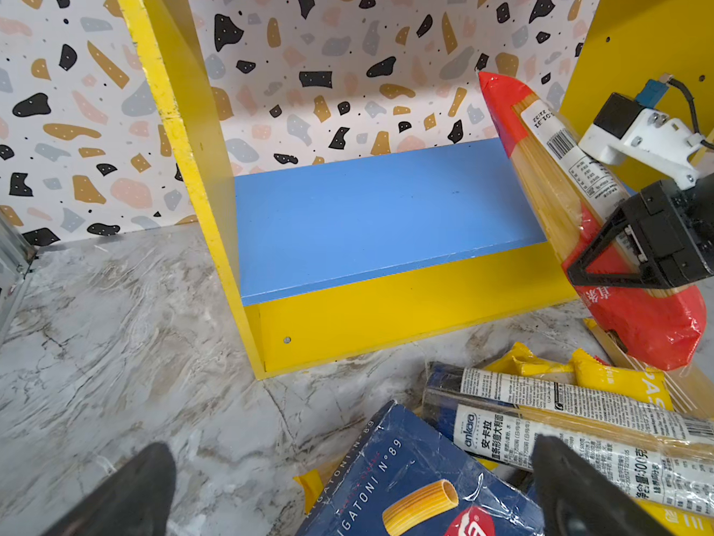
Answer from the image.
The estimated depth of the blue board at pixel (376, 218) from the camera is 42cm.
In its own frame, the gripper should go toward the Barilla rigatoni box at pixel (409, 504) by 4cm to the right and 19cm down.
For the fingertips to be even with the Barilla rigatoni box at pixel (409, 504), the arm must advance 11cm.
Aligning the TCP with the blue board at pixel (376, 218) requires a shift to the right.
